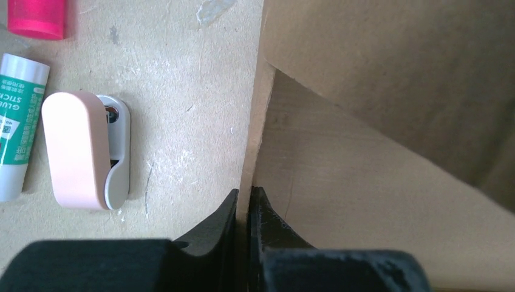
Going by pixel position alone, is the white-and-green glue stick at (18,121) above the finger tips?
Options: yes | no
yes

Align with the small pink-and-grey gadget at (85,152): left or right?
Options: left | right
left

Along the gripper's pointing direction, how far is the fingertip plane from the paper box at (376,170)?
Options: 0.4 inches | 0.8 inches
0.8 inches

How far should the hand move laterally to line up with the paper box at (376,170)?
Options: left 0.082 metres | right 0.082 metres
right 0.082 metres

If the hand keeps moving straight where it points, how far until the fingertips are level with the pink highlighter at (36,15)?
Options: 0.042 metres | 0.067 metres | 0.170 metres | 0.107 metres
0.067 metres

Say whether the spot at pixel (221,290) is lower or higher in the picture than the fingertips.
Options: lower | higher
lower

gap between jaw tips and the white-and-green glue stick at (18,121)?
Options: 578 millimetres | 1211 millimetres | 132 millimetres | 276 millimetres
132 millimetres

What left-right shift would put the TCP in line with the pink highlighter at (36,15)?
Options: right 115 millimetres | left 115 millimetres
left 115 millimetres

